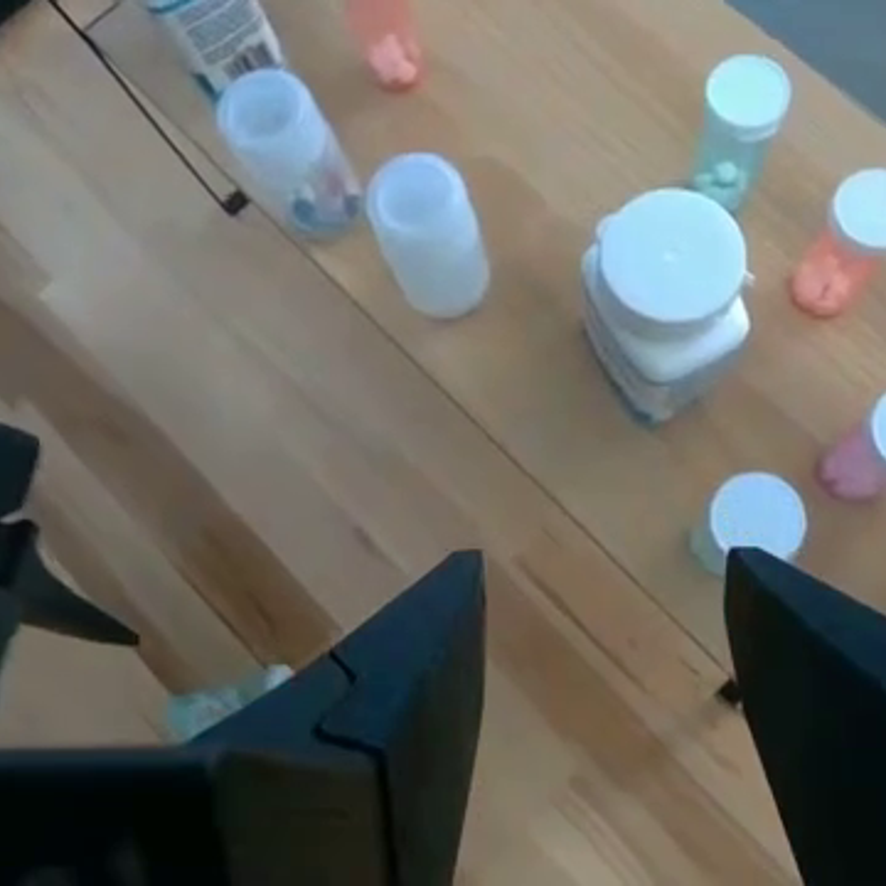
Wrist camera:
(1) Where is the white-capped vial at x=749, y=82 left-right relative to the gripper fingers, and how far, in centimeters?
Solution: 5.3 centimeters to the right, roughly.
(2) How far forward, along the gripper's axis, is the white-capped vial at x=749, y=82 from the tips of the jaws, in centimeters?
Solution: It's 17.4 centimeters.
